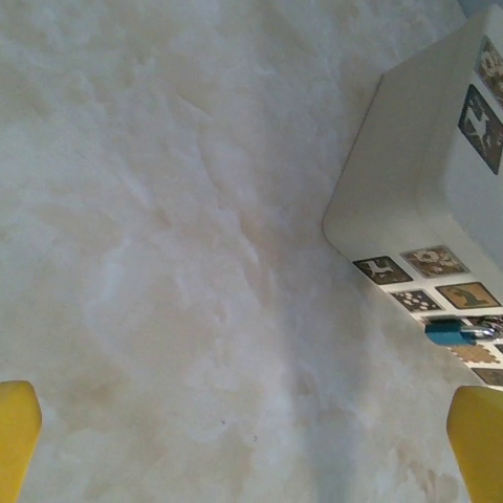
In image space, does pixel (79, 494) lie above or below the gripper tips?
below

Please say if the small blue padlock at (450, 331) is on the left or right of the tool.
right

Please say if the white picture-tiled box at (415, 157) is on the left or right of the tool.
right

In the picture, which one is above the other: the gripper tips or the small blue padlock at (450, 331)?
the small blue padlock at (450, 331)

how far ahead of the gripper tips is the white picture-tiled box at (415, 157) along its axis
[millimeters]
156 millimeters

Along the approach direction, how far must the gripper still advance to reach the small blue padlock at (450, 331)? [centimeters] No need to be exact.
16 centimeters

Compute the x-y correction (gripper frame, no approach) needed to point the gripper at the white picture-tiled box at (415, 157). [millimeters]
right 93 millimeters, up 21 millimeters

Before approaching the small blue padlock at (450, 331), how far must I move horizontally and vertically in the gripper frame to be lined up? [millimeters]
right 138 millimeters, down 94 millimeters

